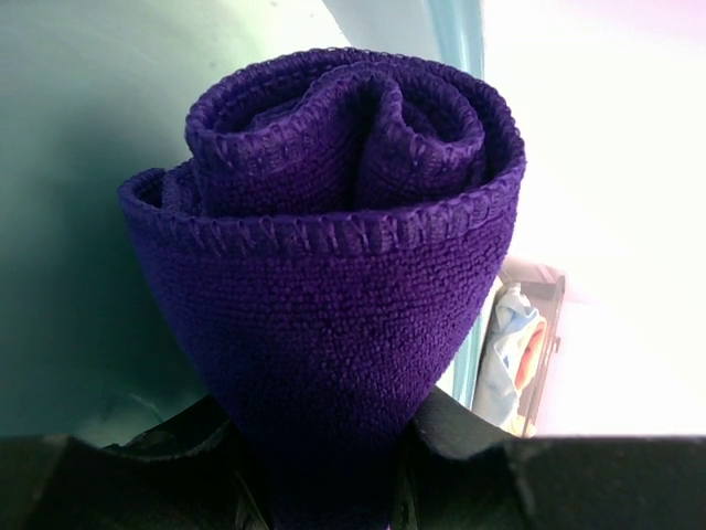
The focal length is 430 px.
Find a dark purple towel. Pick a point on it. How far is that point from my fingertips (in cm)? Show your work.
Where the fingertips would meet: pixel (336, 339), depth ≈ 14.8 cm
Dark purple towel: pixel (322, 251), depth ≈ 5.6 cm
Ahead = object depth - fingertip depth = 5.6 - 14.8 = -9.2 cm
Right of the fingertips ≈ 0.3 cm
Down from the fingertips ≈ -2.7 cm
Total distance = sqrt(ahead^2 + right^2 + down^2) = sqrt((-9.2)^2 + 0.3^2 + (-2.7)^2) = 9.6 cm
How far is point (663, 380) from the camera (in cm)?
83.2
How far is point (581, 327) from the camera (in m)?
0.908
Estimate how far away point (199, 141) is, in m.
0.063
